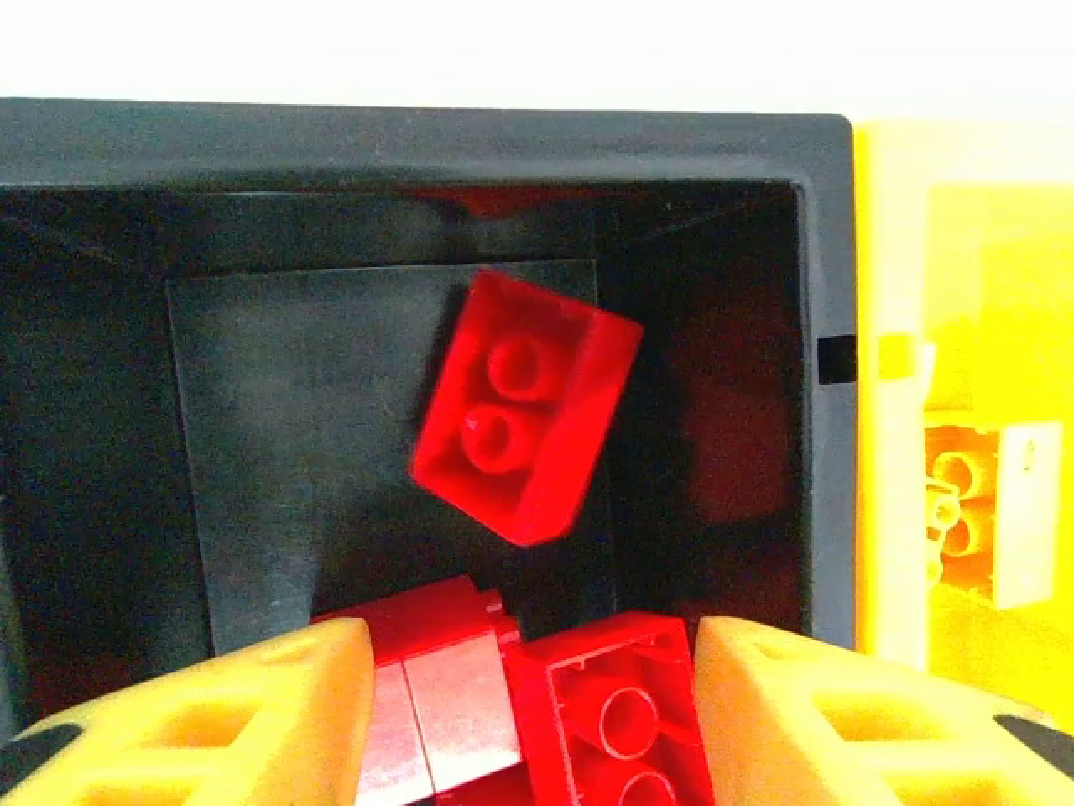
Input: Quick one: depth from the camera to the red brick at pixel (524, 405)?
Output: The red brick at pixel (524, 405) sits about 14.1 cm away.
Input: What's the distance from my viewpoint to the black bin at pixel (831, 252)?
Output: Looks like 9.3 cm.
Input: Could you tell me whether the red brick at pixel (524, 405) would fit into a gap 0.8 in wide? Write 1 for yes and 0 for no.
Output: 0
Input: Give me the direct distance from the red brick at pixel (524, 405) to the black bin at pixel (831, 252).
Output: They're about 6.8 cm apart.
